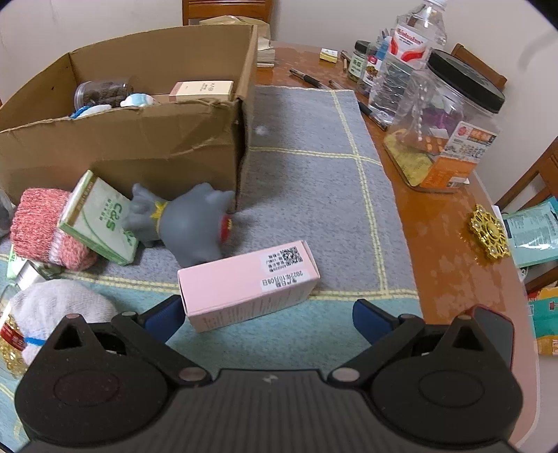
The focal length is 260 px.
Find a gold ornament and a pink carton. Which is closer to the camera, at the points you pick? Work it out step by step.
Gold ornament: pixel (490, 235), depth ≈ 22.2 cm
Pink carton: pixel (248, 284), depth ≈ 13.8 cm
Comparison: 13.8 < 22.2
Closer: pink carton
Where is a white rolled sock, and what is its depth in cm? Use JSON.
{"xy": [59, 307], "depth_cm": 11.0}
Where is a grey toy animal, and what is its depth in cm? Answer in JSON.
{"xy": [188, 223], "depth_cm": 16.4}
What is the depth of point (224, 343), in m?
0.158
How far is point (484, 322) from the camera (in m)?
0.166
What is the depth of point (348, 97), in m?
0.335
